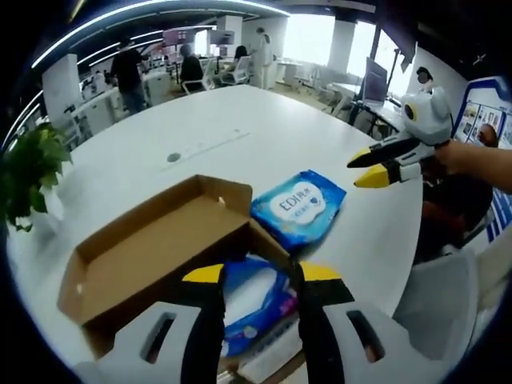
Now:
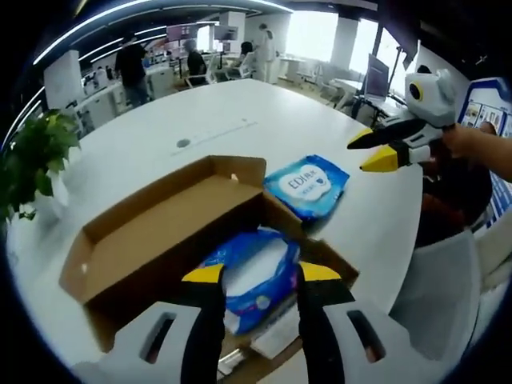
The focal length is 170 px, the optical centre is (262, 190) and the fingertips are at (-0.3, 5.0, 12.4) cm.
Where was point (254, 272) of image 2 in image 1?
[241, 301]
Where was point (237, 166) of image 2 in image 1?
[223, 189]
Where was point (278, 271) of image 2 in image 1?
[264, 304]
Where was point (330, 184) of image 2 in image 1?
[325, 203]
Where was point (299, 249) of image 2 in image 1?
[288, 279]
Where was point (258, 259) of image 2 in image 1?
[246, 289]
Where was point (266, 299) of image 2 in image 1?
[253, 329]
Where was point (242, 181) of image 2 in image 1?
[229, 205]
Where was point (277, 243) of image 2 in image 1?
[265, 272]
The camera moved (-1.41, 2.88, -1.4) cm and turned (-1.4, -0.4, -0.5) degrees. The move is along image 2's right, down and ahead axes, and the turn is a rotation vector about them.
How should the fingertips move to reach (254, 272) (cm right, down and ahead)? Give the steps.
Match in image 1: (241, 301)
Lens distortion: too large to triangulate
Depth ≈ 17.3 cm
Right of the camera ≈ -0.9 cm
Down from the camera ≈ 9.1 cm
From the fingertips = (right, down, depth) - fingertips = (-0.9, 9.1, 17.3) - (-0.3, 5.0, 12.4) = (-0.6, 4.1, 4.9) cm
Between the fingers? no
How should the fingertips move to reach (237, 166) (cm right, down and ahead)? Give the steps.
Match in image 1: (223, 189)
Lens distortion: small
Without the rotation = (223, 189) rotated by (1.4, 0.4, 0.5) degrees = (224, 185)
Parallax in y = 185 - 166 = 19 px
Pixels from centre = 185 - 190 = -5 px
Depth = (focal length · move down - pixels from centre · move ahead) / parallax = (170 · 2.88 - (-5) · (-1.4)) / 19 = (489.6 - 7) / 19 = 482.6 / 19 = 25.4 cm
Right of the camera ≈ -3.8 cm
Down from the camera ≈ -3.8 cm
From the fingertips = (right, down, depth) - fingertips = (-3.8, -3.8, 25.4) - (-0.3, 5.0, 12.4) = (-3.5, -8.8, 13.0) cm
Between the fingers? no
